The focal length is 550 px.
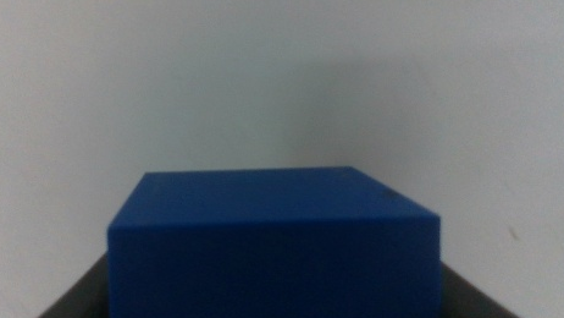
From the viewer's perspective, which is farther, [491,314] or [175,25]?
[175,25]

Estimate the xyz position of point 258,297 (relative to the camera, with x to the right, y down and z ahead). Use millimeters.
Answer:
(-4, 24, 96)

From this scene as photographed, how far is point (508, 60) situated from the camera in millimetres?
348

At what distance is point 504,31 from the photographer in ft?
1.145

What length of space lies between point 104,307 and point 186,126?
0.228 m

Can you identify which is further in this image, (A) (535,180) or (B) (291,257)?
(A) (535,180)

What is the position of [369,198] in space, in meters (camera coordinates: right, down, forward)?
(0.034, 0.015, 0.219)

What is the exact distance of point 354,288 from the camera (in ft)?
0.334

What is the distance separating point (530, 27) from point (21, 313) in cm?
34.2

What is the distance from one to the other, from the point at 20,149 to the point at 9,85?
1.43 inches

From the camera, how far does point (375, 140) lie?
0.333 meters

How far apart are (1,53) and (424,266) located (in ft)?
0.904

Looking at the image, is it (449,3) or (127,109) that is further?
(449,3)

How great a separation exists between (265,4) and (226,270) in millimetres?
253

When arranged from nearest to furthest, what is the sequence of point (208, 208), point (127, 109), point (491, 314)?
point (491, 314) → point (208, 208) → point (127, 109)

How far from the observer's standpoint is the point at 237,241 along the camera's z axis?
0.330 ft

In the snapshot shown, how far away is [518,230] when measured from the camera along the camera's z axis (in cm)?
34.4

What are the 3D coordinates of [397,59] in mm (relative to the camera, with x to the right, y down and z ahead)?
(69, -60, 337)

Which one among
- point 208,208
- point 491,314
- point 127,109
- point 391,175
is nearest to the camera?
point 491,314

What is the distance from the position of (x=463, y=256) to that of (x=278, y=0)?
0.186 metres

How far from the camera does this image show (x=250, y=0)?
32.3cm

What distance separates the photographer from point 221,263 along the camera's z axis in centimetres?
9.7

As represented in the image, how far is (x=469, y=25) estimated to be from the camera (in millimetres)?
345
